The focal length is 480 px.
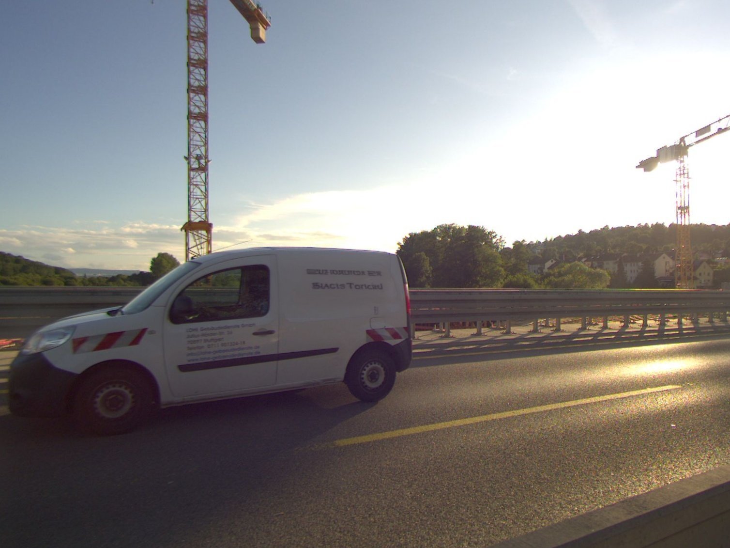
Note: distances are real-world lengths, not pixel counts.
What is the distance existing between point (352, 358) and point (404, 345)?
70 centimetres

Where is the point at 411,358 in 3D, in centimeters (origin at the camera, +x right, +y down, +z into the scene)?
(59, 104, 602)

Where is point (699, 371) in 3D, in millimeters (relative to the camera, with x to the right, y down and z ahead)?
(5442, 1530, 7315)

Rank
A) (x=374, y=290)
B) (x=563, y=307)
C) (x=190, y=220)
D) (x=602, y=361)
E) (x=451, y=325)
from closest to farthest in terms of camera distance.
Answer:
(x=374, y=290)
(x=451, y=325)
(x=602, y=361)
(x=563, y=307)
(x=190, y=220)

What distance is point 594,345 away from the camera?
10.3 m

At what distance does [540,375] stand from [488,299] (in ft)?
15.8

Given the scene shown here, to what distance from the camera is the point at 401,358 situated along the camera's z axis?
5.96 metres

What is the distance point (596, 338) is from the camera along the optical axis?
11.1 meters

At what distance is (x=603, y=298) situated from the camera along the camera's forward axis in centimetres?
1388

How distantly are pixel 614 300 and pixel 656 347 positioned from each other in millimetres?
4329

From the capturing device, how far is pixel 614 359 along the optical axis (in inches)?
333

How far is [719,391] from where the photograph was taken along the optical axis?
237 inches

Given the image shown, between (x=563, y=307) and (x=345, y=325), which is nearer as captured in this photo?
(x=345, y=325)

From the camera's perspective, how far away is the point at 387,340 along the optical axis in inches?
229

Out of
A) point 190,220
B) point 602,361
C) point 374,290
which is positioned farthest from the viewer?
point 190,220

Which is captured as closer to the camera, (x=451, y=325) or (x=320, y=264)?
(x=320, y=264)

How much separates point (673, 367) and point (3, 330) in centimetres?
1073

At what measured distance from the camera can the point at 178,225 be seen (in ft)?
158

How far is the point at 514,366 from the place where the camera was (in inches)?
304

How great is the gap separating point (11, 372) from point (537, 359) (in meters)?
8.19

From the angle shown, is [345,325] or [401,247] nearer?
[345,325]

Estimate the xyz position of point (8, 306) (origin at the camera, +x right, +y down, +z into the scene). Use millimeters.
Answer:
(-5431, 489, 7806)

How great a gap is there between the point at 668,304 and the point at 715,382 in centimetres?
1024
